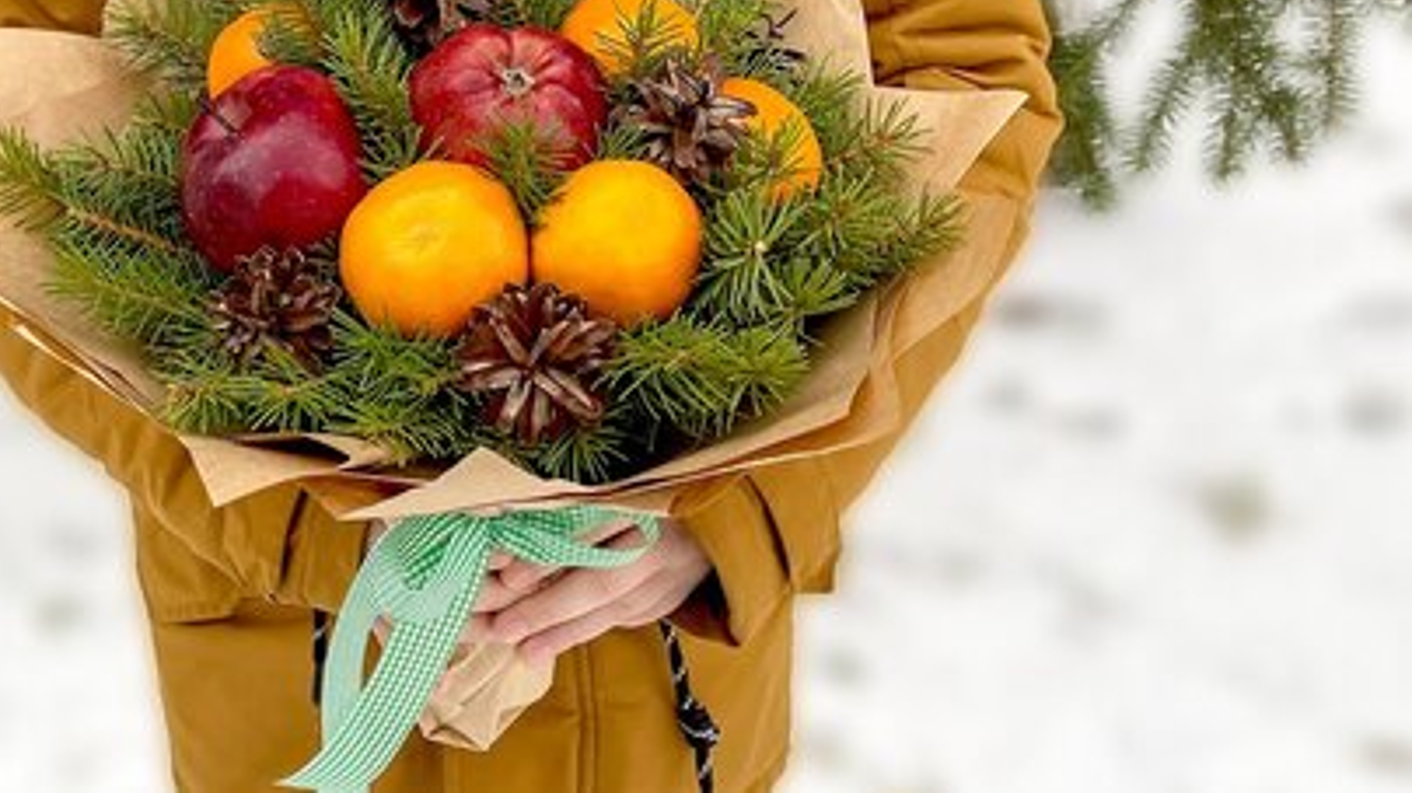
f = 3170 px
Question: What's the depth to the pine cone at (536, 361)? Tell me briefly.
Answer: The depth is 114.4 cm.

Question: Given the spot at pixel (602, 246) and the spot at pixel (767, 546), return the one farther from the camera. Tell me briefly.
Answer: The spot at pixel (767, 546) is farther.

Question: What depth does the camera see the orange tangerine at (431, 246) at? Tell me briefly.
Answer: About 114.9 cm.

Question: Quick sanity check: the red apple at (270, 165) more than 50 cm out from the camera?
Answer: Yes.

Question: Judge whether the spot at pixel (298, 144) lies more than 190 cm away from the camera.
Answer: No.

